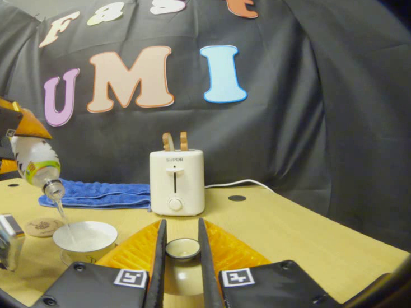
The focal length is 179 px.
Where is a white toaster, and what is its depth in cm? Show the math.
Position in the image: (177, 181)
Edge pixels: (150, 184), (203, 182)
Span in pixels = √((203 − 150)² + (184 − 182)²) = 53 px
Real span ≈ 13.1 cm
Distance = focal length × real span / span in pixels = 179 × 13.1 / 53 = 44.2 cm
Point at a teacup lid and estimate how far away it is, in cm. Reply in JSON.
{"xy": [182, 250], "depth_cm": 11.5}
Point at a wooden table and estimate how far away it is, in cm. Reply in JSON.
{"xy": [301, 245], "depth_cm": 22.7}
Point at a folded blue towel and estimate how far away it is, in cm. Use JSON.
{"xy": [96, 195], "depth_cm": 49.9}
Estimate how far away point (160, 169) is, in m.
0.427
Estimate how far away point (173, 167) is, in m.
0.421
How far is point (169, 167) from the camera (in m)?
0.423
